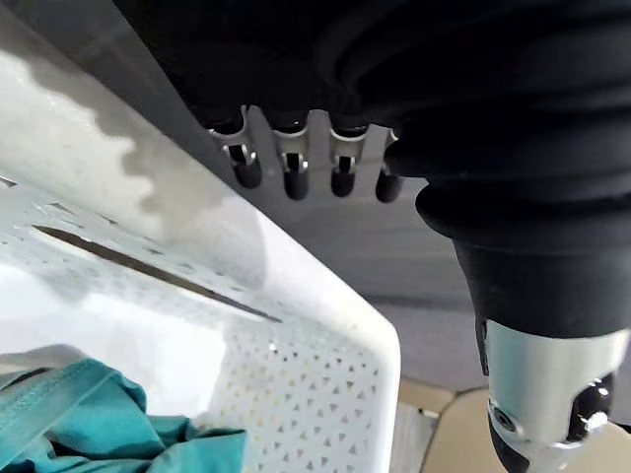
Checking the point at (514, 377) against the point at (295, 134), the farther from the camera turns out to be the point at (295, 134).
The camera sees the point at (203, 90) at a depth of 92 millimeters.
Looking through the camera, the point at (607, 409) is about 77 millimeters away.
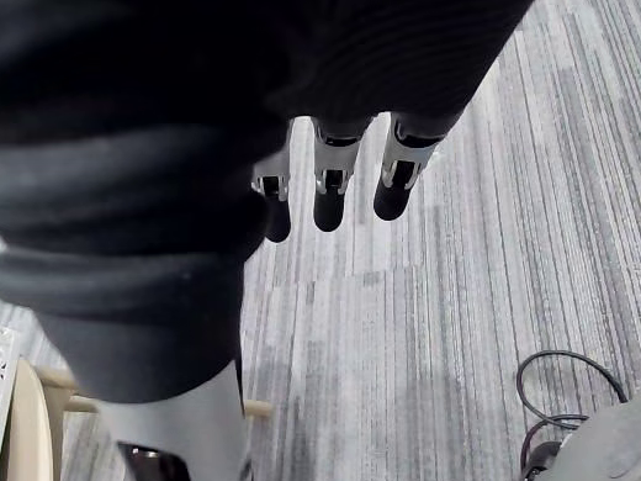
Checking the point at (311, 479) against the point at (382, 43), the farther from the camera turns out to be the point at (311, 479).
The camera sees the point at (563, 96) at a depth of 742 millimeters.
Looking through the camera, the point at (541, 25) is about 849 millimeters away.
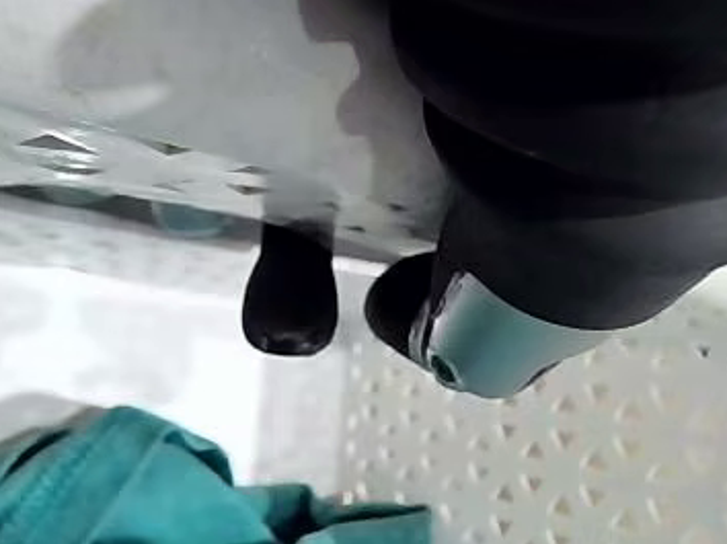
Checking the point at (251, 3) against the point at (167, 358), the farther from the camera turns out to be the point at (167, 358).
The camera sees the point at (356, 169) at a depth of 74 millimeters.
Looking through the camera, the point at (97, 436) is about 164 millimeters away.
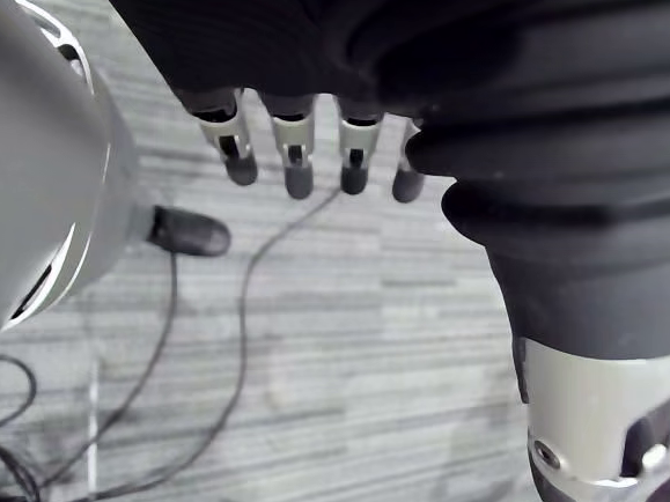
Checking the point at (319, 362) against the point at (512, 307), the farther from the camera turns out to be the point at (319, 362).
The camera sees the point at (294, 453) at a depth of 608 millimeters.
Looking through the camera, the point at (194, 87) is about 99 millimeters away.
